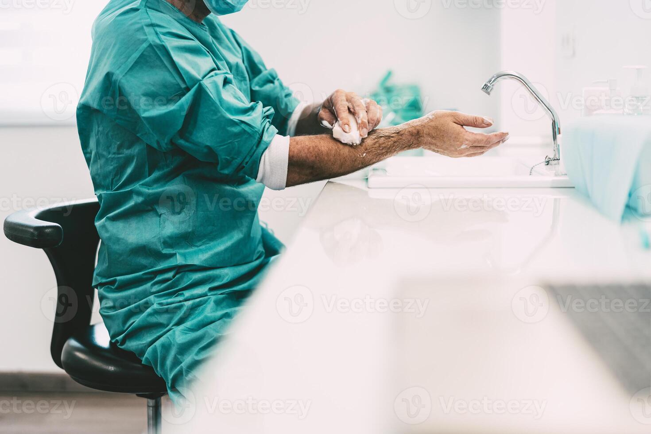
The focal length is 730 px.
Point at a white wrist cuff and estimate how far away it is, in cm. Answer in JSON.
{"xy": [275, 164], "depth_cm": 132.0}
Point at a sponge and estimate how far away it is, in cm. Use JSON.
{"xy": [344, 135], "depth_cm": 138.2}
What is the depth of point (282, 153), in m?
1.320
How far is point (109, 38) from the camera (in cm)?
127.3
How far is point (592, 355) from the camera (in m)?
0.814
